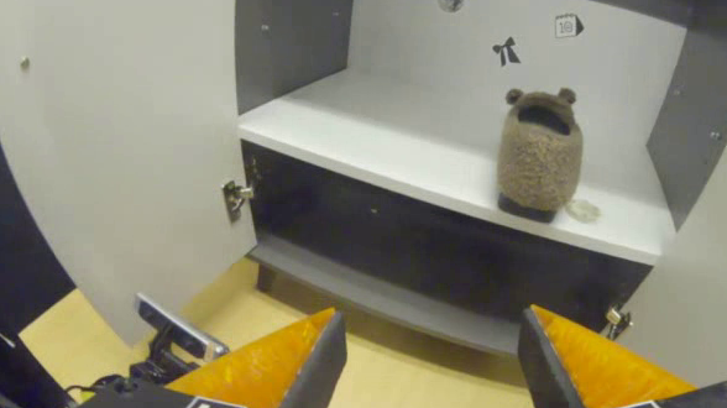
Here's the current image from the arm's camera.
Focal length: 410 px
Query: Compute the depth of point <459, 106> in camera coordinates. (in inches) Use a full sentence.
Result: In this image, the depth of point <459, 106> is roughly 20.2in.
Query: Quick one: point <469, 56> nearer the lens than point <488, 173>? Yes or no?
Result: no
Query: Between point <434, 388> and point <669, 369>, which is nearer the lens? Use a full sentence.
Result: Weighing point <669, 369> against point <434, 388> for camera distance, the nearer is point <669, 369>.
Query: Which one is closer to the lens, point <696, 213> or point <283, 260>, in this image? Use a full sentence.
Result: Out of point <696, 213> and point <283, 260>, closest to the camera is point <696, 213>.
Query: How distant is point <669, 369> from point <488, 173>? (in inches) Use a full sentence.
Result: Measured point to point, point <488, 173> and point <669, 369> are 10.1in apart.
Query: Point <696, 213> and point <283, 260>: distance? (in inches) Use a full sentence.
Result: Going straight from point <696, 213> to point <283, 260> covers 18.2in.
